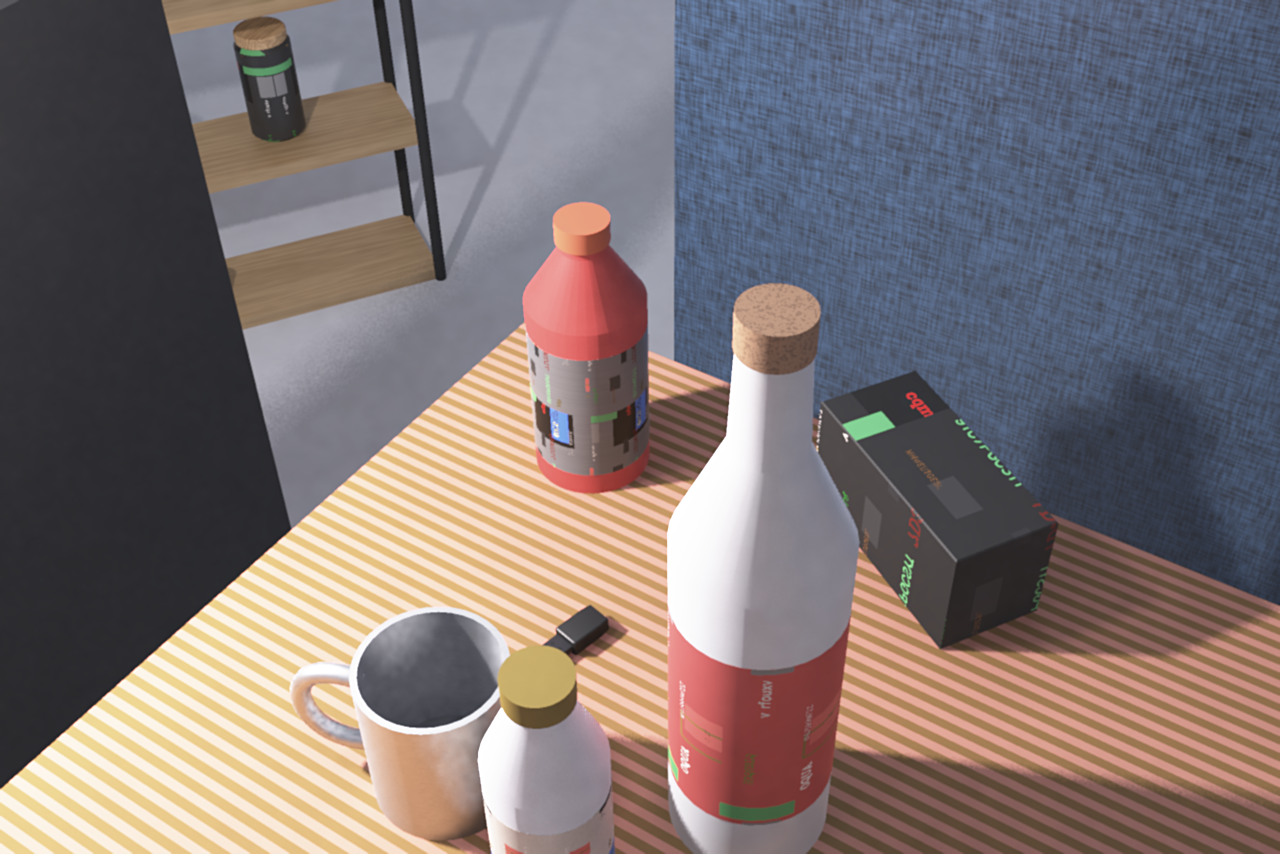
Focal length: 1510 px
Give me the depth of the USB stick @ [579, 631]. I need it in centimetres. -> 79.2 centimetres
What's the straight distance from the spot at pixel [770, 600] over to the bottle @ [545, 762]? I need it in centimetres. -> 10.7 centimetres
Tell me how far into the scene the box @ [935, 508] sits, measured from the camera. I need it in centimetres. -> 77.3 centimetres
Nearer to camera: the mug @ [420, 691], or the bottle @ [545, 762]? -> the bottle
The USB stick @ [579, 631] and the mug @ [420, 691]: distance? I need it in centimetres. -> 9.4 centimetres
